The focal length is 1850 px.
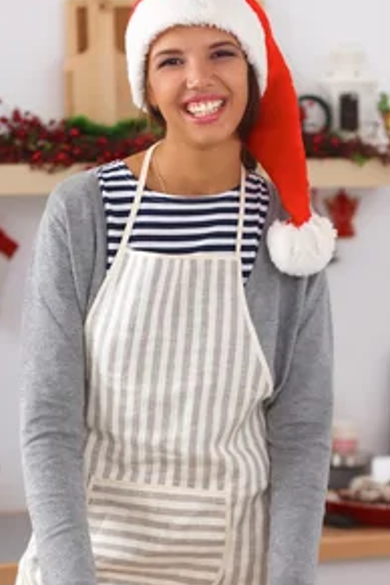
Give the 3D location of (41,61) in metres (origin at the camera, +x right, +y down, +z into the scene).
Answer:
(-0.33, -0.50, 3.99)

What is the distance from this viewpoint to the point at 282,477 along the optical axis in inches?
94.1

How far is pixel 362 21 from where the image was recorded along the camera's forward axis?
13.9 feet

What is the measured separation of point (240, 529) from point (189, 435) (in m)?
0.15

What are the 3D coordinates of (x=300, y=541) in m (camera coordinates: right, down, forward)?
(0.13, 0.32, 2.34)

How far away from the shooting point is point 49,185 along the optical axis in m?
3.72

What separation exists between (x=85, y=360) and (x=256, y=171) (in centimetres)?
37

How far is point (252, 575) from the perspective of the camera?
242 centimetres

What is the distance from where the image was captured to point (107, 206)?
2.38 meters

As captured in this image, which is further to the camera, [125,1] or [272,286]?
[125,1]

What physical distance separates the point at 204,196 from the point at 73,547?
506 millimetres

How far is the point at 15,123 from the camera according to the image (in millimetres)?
3805

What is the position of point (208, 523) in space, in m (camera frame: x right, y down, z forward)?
(0.02, 0.30, 2.39)

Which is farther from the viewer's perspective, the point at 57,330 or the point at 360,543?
the point at 360,543

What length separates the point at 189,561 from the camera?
2.40 m

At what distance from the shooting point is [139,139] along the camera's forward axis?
148 inches

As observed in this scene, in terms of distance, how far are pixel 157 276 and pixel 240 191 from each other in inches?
6.8

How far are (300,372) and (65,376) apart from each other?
1.03 ft

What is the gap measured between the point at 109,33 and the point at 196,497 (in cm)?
173

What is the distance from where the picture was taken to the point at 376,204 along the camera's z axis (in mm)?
4274

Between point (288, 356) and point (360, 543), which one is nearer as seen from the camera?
point (288, 356)
